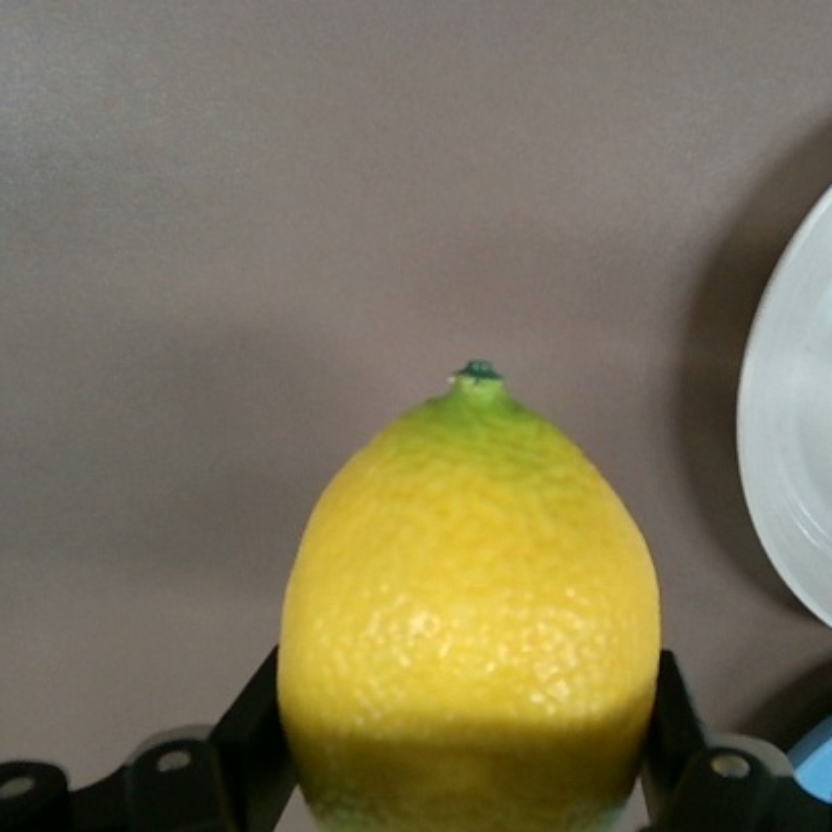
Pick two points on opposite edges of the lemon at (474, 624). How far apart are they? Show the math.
True span ≈ 5.9 cm
Edge pixels: (283, 624), (658, 624)
Span in the image = 658 − 283 = 375 px
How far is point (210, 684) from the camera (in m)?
0.27
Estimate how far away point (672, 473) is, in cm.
26.9
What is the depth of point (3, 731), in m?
0.26
